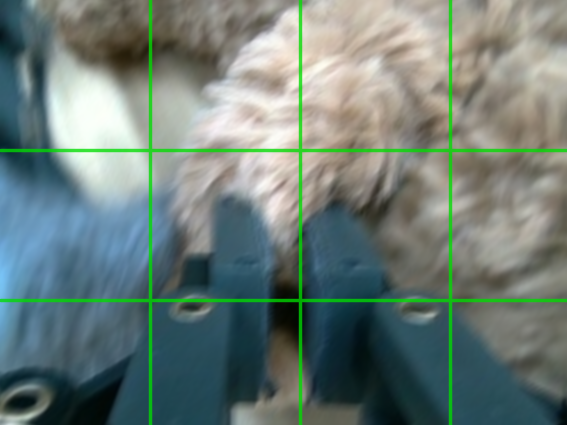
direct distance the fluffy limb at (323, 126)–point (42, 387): 7.1 centimeters
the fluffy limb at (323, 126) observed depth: 10.4 centimeters
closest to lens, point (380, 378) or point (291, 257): point (380, 378)
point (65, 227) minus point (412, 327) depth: 5.6 centimeters
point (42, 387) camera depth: 5.6 centimeters
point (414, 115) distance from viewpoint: 10.8 centimeters
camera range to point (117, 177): 19.5 centimeters
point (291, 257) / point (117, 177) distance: 12.1 centimeters
